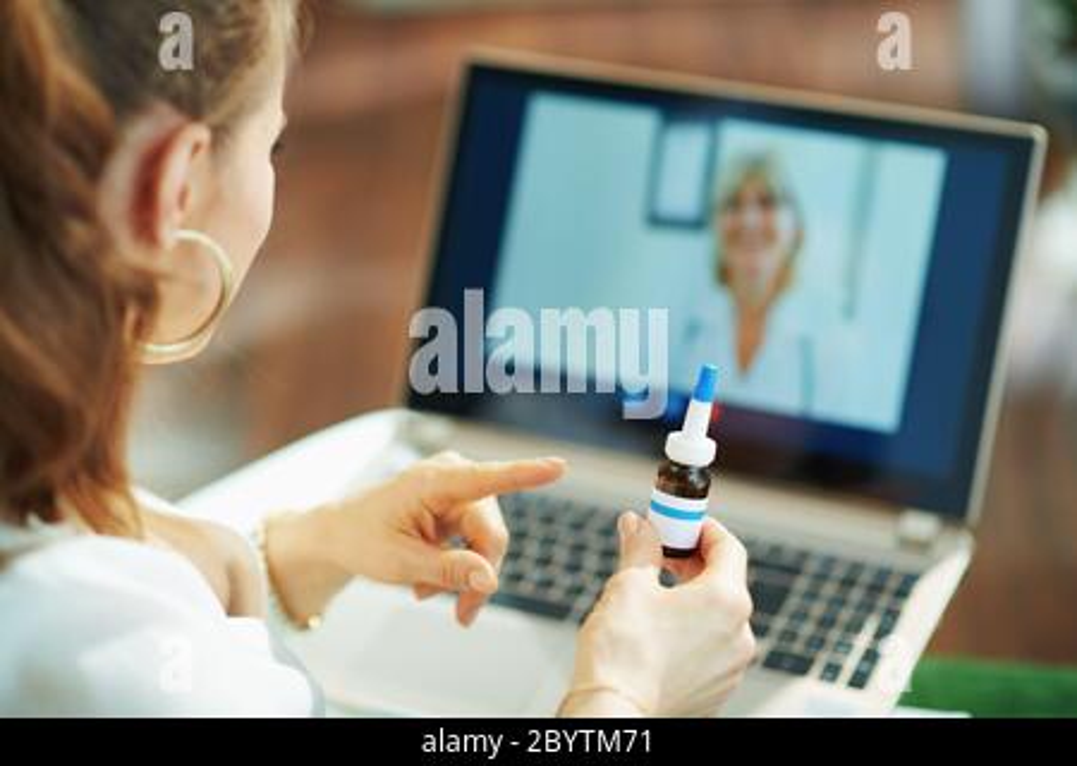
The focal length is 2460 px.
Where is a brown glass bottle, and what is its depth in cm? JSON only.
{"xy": [683, 489], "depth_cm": 111.8}
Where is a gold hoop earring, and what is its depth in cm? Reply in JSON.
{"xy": [211, 321], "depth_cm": 113.5}
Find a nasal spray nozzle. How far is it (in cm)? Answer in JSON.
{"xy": [685, 472], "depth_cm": 112.0}
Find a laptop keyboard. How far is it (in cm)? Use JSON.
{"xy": [781, 585], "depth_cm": 139.1}
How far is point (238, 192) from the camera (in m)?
1.10
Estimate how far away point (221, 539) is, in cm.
126.0
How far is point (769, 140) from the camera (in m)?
1.47
